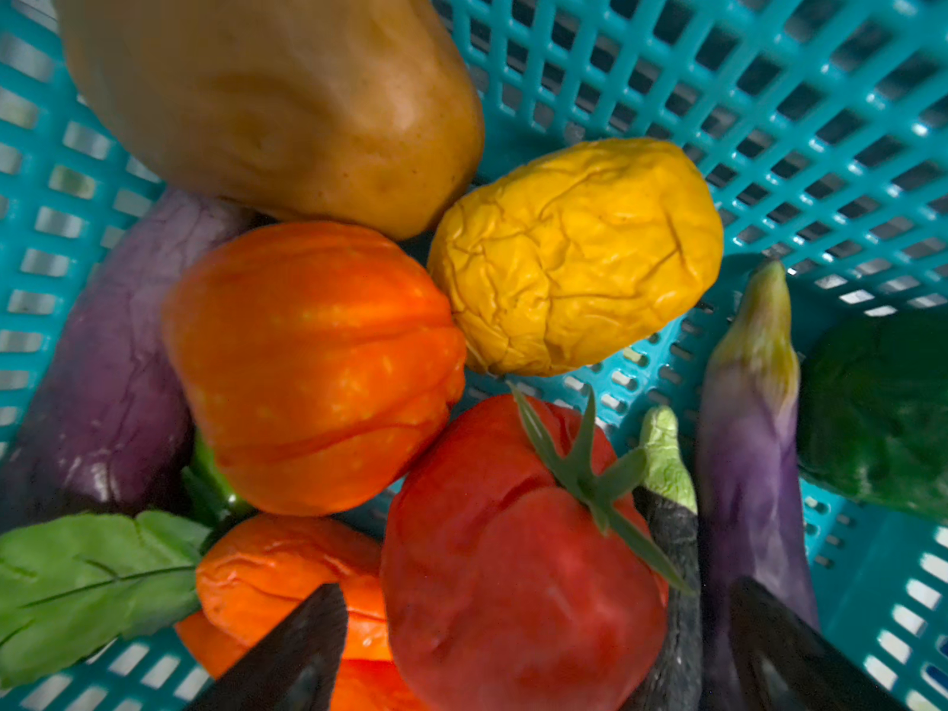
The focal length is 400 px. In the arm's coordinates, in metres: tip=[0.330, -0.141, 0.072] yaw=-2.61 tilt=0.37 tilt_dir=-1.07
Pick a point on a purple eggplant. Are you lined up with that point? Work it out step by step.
Purple eggplant: pixel (752, 524)
Where the gripper would land: (526, 600)
Error right in the picture ≈ 0.068 m
Error up in the picture ≈ 0.007 m
Picture right, in the arm's axes = (cos(yaw), sin(yaw)) = (cos(-2.61), sin(-2.61)) = (-0.862, -0.507)
Picture up, in the arm's axes = (-sin(yaw), cos(yaw)) = (0.507, -0.862)
Move = error right × picture right + error up × picture up = 0.068 × (-0.862, -0.507) + 0.007 × (0.507, -0.862) = (-0.055, -0.041) m
Goal = tip + move = (0.330, -0.141) + (-0.055, -0.041) = (0.275, -0.182) m
Distance to move = √((-0.055)² + (-0.041)²) = 0.069 m
Lined up (within 0.02 m)? 0.069 ≥ 0.02, so no
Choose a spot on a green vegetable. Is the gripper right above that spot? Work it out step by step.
Green vegetable: pixel (945, 425)
Where the gripper would land: (526, 600)
Error right in the picture ≈ 0.102 m
Error up in the picture ≈ 0.039 m
Picture right, in the arm's axes = (cos(yaw), sin(yaw)) = (cos(-2.61), sin(-2.61)) = (-0.862, -0.507)
Picture up, in the arm's axes = (-sin(yaw), cos(yaw)) = (0.507, -0.862)
Move = error right × picture right + error up × picture up = 0.102 × (-0.862, -0.507) + 0.039 × (0.507, -0.862) = (-0.068, -0.085) m
Goal = tip + move = (0.330, -0.141) + (-0.068, -0.085) = (0.262, -0.226) m
Distance to move = √((-0.068)² + (-0.085)²) = 0.109 m
Lined up (within 0.02 m)? 0.109 ≥ 0.02, so no
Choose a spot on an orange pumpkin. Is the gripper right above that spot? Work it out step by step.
Orange pumpkin: pixel (317, 342)
Where the gripper would land: (526, 600)
Error right in the picture ≈ -0.040 m
Error up in the picture ≈ 0.057 m
Picture right, in the arm's axes = (cos(yaw), sin(yaw)) = (cos(-2.61), sin(-2.61)) = (-0.862, -0.507)
Picture up, in the arm's axes = (-sin(yaw), cos(yaw)) = (0.507, -0.862)
Move = error right × picture right + error up × picture up = -0.040 × (-0.862, -0.507) + 0.057 × (0.507, -0.862) = (0.063, -0.029) m
Goal = tip + move = (0.330, -0.141) + (0.063, -0.029) = (0.393, -0.170) m
Distance to move = √(0.063² + (-0.029)²) = 0.069 m
Lined up (within 0.02 m)? 0.069 ≥ 0.02, so no
